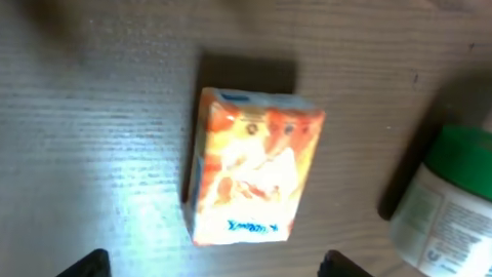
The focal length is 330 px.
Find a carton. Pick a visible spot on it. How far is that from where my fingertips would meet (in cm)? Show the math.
Where the fingertips would meet: at (208, 268), depth ≈ 9.5 cm
Carton: at (253, 166), depth ≈ 14.9 cm
Ahead = object depth - fingertip depth = 14.9 - 9.5 = 5.4 cm
Right of the fingertips ≈ 1.9 cm
Down from the fingertips ≈ -2.6 cm
Distance = √(ahead² + right² + down²) = √(5.4² + 1.9² + (-2.6)²) = 6.3 cm
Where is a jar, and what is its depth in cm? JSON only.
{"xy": [470, 211], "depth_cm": 17.6}
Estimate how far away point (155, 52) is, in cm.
14.1
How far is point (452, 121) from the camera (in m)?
0.215
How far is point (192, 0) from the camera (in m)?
0.136
